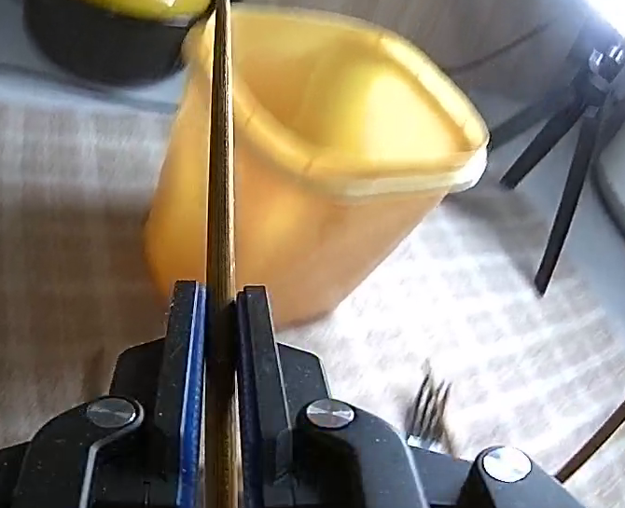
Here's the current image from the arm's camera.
Checking: how far is the spot at (324, 344) from my camera right now?
about 13.5 in
Let me know the depth of the spot at (314, 204).
about 8.8 in
The spot at (242, 212) and the spot at (560, 38): which is further from the camera?
the spot at (560, 38)
The spot at (135, 190) is less than 6 in from camera, true?
no
camera to the spot at (617, 140) longer than camera to the spot at (599, 377)?
yes
What's the distance between the spot at (599, 377) and the spot at (135, 190)?
about 15.7 in
Measure the straight-line distance from the spot at (560, 38) to the spot at (242, 212).
about 27.4 in
